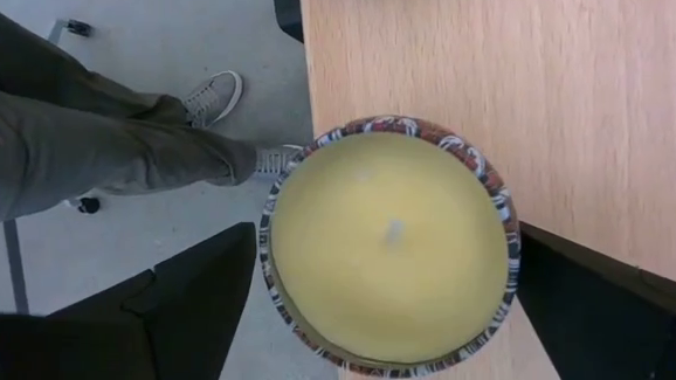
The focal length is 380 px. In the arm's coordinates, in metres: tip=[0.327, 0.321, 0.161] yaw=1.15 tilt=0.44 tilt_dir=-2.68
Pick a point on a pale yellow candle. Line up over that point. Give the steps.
Pale yellow candle: pixel (388, 240)
Going straight down, the gripper lands at: (378, 236)
Offset right in the picture ≈ 0.008 m
Offset up in the picture ≈ 0.005 m
Picture right, in the arm's axes = (cos(yaw), sin(yaw)) = (cos(1.15), sin(1.15)) = (0.408, 0.913)
Picture up, in the arm's axes = (-sin(yaw), cos(yaw)) = (-0.913, 0.408)
Move = offset right × picture right + offset up × picture up = 0.008 × (0.408, 0.913) + 0.005 × (-0.913, 0.408) = (-0.001, 0.009) m
New position = tip + move = (0.327, 0.321) + (-0.001, 0.009) = (0.326, 0.330) m
Distance to move = √((-0.001)² + 0.009²) = 0.009 m
Lined up already (within 0.02 m)? 0.009 < 0.02, so yes
